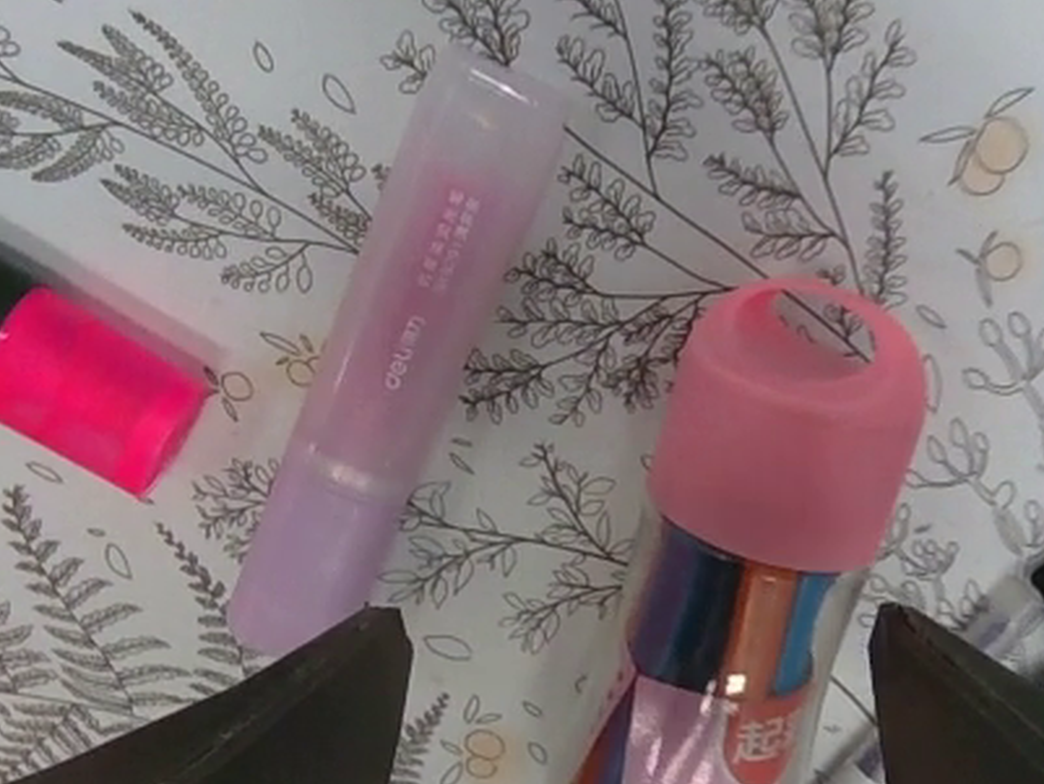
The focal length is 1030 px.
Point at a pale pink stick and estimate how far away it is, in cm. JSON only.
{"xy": [399, 358], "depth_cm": 16.9}
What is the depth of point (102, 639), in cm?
21.7
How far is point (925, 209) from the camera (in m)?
0.182
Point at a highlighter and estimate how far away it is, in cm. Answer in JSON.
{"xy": [61, 384], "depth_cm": 17.6}
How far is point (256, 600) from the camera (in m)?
0.194
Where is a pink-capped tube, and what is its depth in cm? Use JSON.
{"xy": [712, 644], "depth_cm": 17.1}
